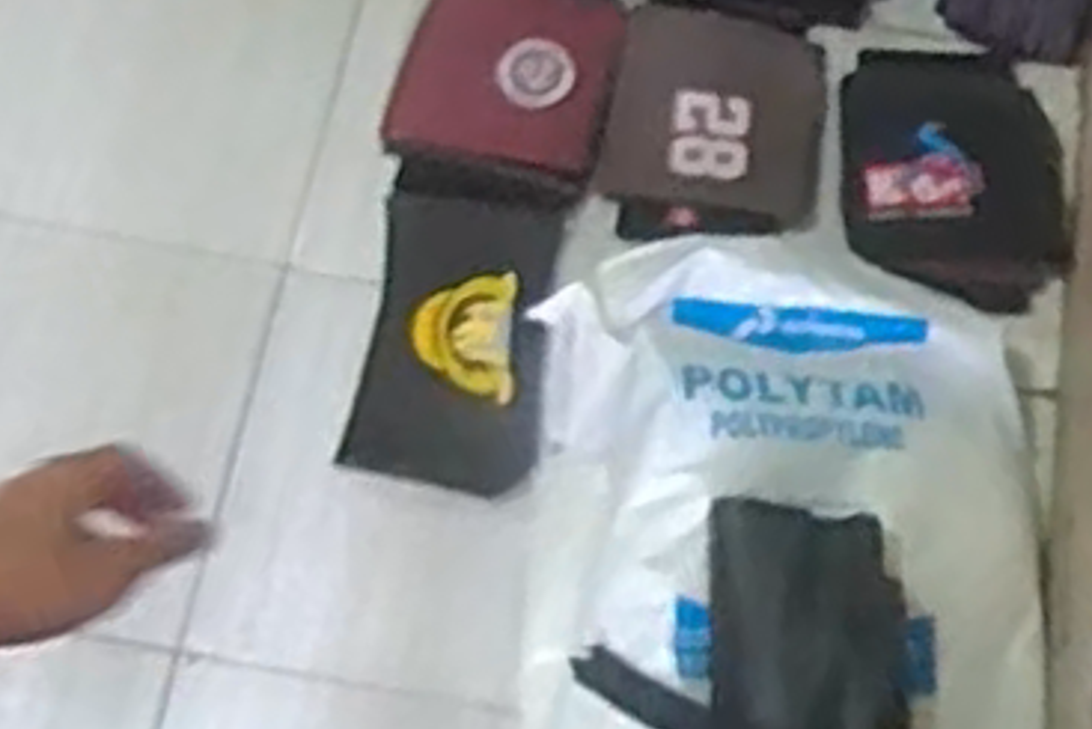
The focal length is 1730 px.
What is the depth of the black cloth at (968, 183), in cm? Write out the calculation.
Edges: (980, 53), (981, 312)
True size: about 26.8 cm
Size in the image = sqrt((981 - 980)^2 + (312 - 53)^2) = 259 px
Depth = focal length * true size / size in the image = 1730 * 26.8 / 259 = 179.0 cm
